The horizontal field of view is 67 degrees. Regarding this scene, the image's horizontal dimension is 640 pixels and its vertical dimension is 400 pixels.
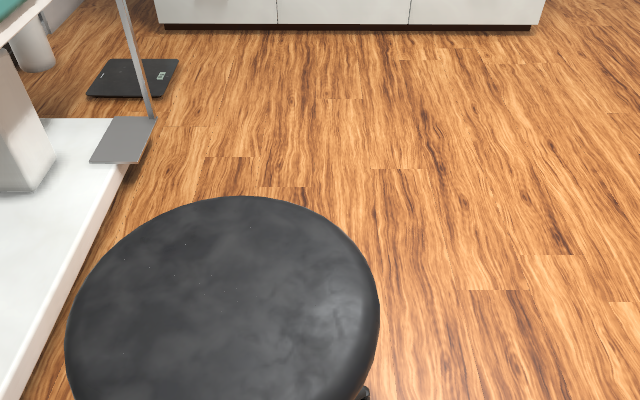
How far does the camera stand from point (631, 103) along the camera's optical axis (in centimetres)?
183.3

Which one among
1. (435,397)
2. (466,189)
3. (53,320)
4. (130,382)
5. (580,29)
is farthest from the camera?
(580,29)

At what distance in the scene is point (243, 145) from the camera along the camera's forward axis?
163.2cm

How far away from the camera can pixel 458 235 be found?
132.9cm

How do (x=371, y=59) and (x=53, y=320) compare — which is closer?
(x=53, y=320)

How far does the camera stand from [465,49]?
216.5 cm

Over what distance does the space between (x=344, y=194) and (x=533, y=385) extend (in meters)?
0.71

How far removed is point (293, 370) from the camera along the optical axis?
1.450 ft

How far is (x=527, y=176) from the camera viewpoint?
1515 mm

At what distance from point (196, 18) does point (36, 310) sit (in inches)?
62.09

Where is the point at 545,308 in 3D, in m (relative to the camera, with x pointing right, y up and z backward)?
(0.541, -0.260, -1.155)

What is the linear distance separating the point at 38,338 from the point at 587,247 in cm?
136.0

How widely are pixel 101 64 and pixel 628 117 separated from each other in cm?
210.2

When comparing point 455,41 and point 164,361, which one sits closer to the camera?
point 164,361

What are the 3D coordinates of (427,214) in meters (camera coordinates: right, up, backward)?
(0.311, -0.042, -1.389)

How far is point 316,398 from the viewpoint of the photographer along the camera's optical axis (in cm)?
42.5

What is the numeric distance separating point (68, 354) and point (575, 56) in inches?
89.94

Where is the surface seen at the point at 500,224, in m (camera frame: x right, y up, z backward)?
(0.511, -0.069, -1.361)

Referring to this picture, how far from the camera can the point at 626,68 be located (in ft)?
6.68

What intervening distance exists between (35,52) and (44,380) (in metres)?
1.47

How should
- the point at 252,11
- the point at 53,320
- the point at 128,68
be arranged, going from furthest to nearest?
the point at 252,11
the point at 128,68
the point at 53,320

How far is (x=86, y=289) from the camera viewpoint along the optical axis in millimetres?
510

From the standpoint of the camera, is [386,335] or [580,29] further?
[580,29]
